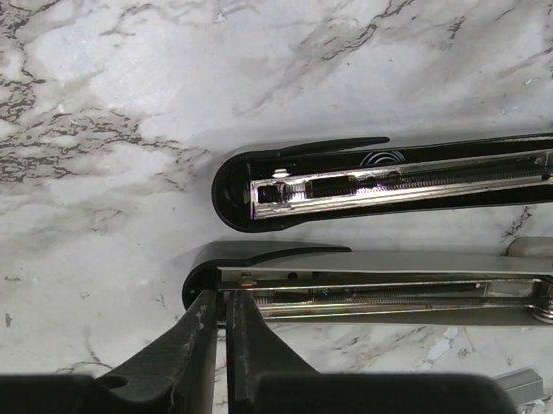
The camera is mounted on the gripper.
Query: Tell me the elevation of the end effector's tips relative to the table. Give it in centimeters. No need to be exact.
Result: 3 centimeters
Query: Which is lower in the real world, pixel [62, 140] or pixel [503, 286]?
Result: pixel [62, 140]
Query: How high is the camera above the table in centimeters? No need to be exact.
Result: 16 centimeters
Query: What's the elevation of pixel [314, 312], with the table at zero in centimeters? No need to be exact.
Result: 2 centimeters
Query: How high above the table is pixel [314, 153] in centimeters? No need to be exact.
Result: 2 centimeters
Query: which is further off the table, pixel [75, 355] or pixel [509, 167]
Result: pixel [509, 167]
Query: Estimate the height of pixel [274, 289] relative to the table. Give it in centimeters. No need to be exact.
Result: 2 centimeters
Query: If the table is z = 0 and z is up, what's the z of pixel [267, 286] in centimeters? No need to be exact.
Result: 2 centimeters
